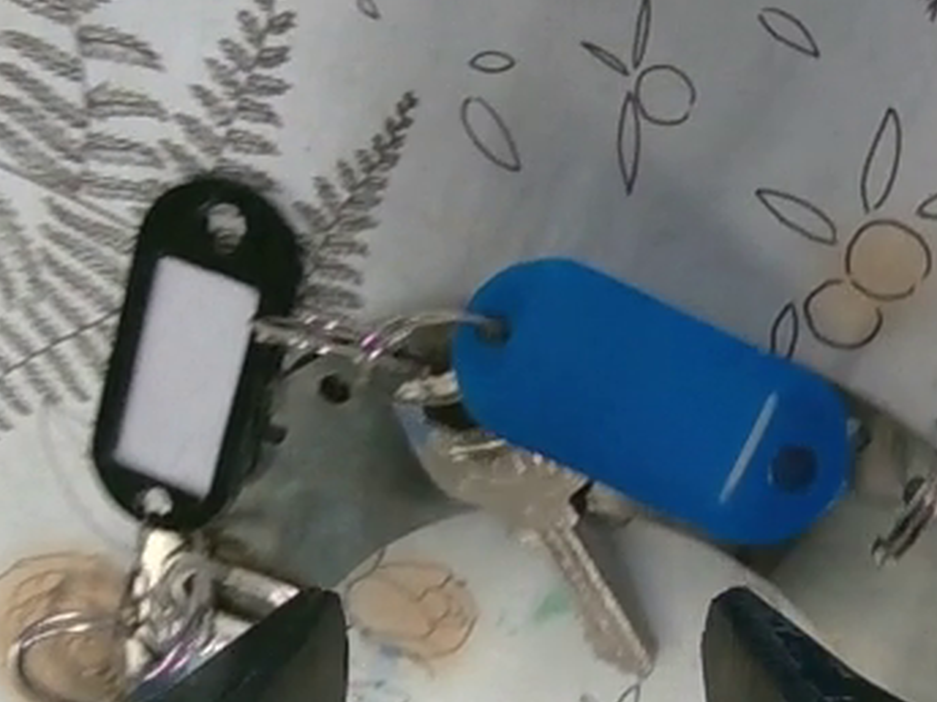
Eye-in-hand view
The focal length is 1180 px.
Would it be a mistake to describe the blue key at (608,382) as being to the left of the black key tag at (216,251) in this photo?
yes

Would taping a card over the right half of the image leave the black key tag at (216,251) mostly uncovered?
yes

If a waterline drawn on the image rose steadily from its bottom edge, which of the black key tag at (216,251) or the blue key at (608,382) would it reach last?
the black key tag

